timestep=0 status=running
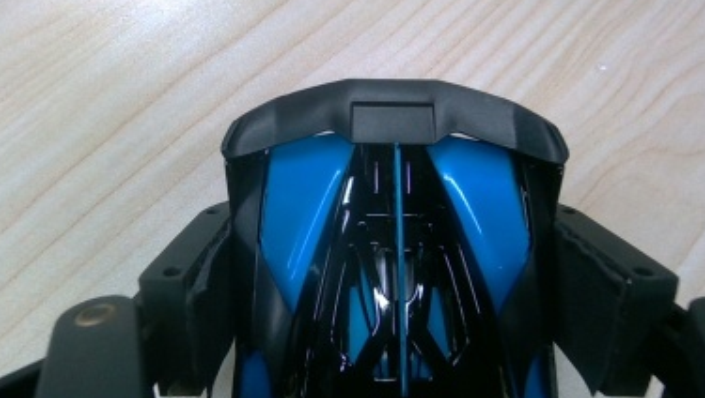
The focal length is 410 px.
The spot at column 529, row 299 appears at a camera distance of 2.9 in.
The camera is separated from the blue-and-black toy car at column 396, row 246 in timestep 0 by 3.0 in.
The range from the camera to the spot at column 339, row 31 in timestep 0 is 5.0 in.
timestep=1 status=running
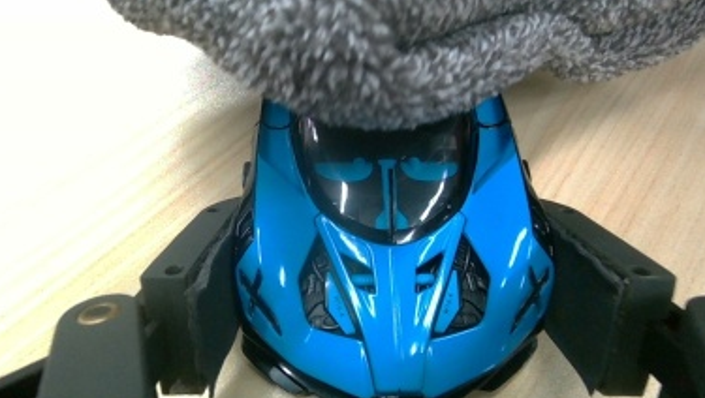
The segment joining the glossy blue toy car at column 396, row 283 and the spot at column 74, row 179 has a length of 4.1 in.
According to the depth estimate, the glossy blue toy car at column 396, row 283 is 2.9 in from the camera.
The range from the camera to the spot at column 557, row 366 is 3.8 in.
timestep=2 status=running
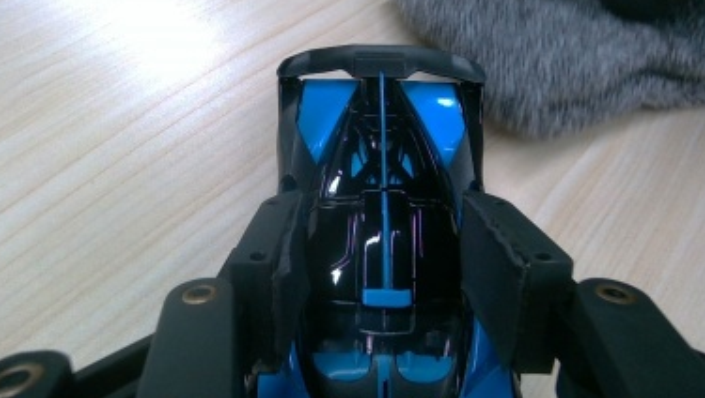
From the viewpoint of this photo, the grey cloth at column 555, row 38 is 6.3 in away.
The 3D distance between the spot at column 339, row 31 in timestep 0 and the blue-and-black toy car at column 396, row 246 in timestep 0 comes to 3.2 in.
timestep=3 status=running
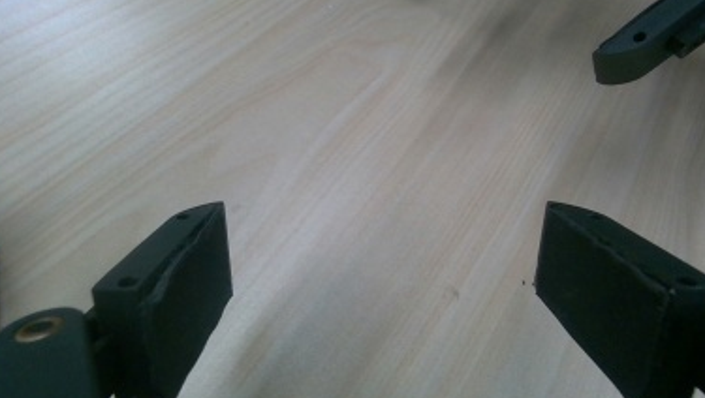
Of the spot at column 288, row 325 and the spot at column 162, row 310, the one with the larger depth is the spot at column 288, row 325.
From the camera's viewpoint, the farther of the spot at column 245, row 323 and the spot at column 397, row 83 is the spot at column 397, row 83.
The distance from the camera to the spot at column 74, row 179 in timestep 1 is 4.7 in.
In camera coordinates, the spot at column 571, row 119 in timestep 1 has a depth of 5.3 in.
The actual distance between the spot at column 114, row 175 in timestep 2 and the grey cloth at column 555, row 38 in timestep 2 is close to 7.0 in.
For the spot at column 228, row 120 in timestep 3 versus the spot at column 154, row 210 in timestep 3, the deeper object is the spot at column 228, row 120 in timestep 3.
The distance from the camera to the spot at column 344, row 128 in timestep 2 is 4.5 in.
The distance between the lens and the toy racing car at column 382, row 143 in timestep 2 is 4.2 in.
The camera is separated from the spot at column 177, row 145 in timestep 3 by 6.4 in.
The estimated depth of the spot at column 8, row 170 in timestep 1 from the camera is 4.7 in.
